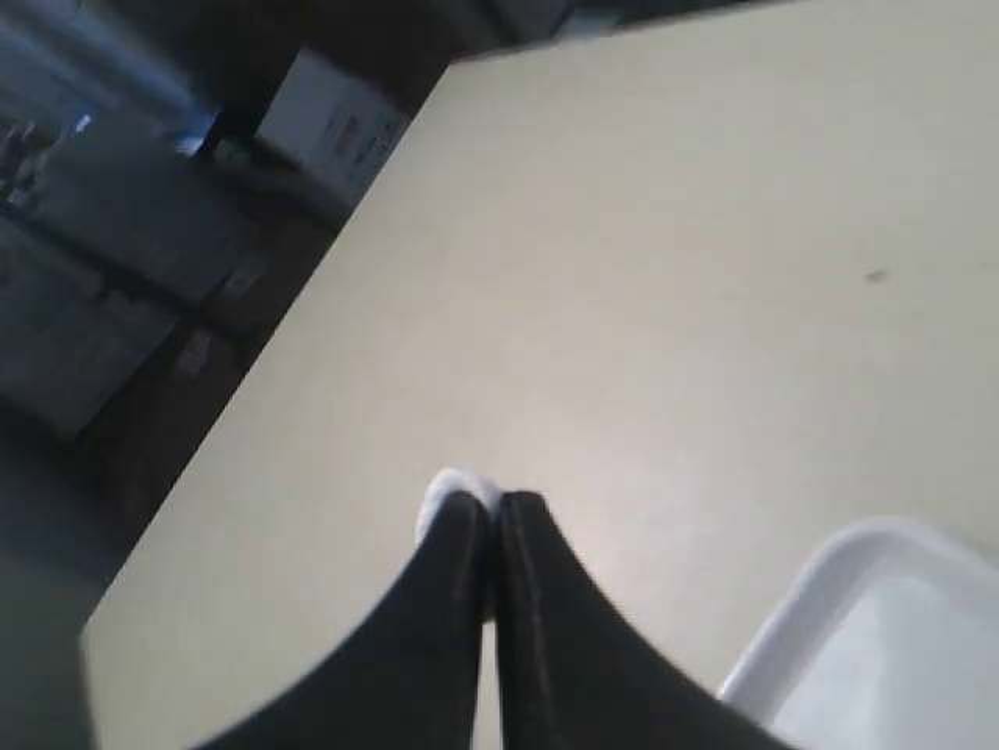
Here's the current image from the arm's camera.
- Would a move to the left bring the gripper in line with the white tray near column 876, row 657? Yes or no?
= no
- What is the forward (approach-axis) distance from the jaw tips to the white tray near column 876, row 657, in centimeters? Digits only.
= 11.5
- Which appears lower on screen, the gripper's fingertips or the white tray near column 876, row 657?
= the white tray near column 876, row 657
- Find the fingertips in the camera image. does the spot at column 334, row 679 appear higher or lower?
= lower
